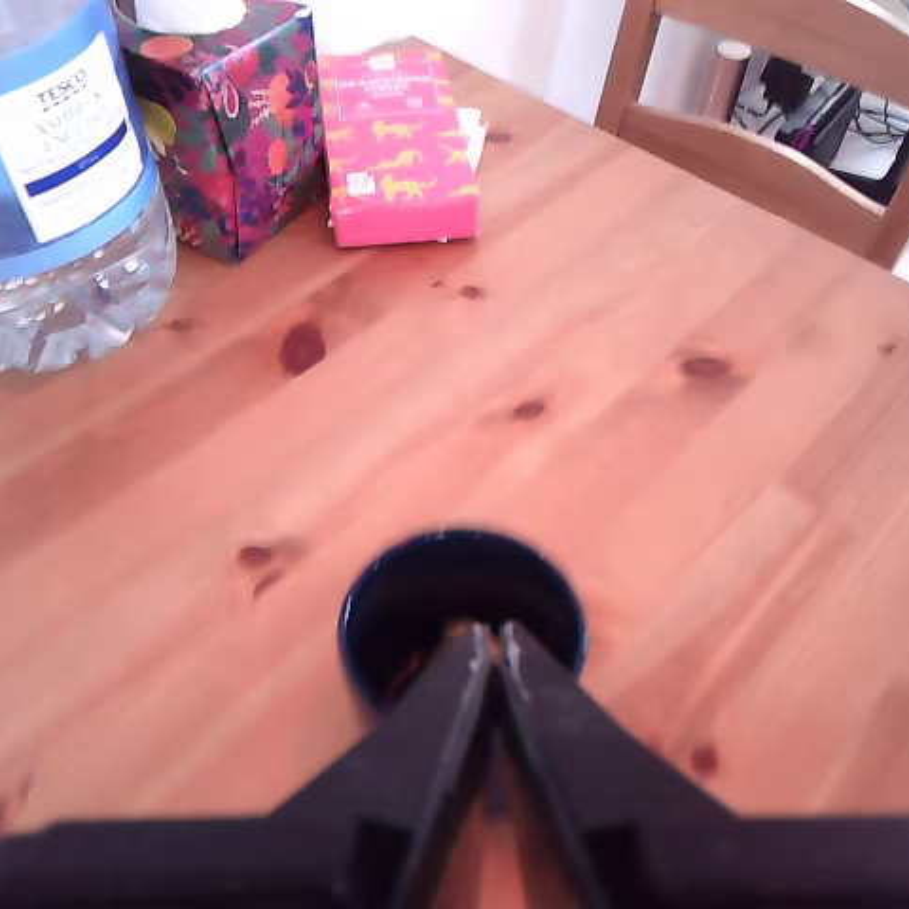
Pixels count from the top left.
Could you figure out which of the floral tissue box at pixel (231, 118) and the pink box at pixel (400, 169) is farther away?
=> the pink box
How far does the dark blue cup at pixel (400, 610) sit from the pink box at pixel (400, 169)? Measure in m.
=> about 0.325 metres
